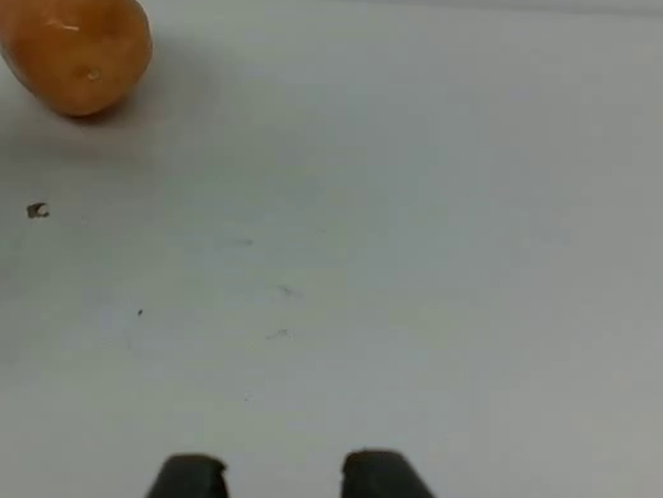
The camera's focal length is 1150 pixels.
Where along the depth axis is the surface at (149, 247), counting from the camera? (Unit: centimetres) roughly 37.7 cm
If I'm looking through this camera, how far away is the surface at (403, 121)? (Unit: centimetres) roughly 44.5 cm
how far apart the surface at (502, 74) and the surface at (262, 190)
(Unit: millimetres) roughly 129 mm
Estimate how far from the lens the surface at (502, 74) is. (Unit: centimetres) roughly 47.8 cm
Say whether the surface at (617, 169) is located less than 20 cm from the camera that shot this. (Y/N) N
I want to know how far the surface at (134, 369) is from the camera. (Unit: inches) roughly 13.1 in
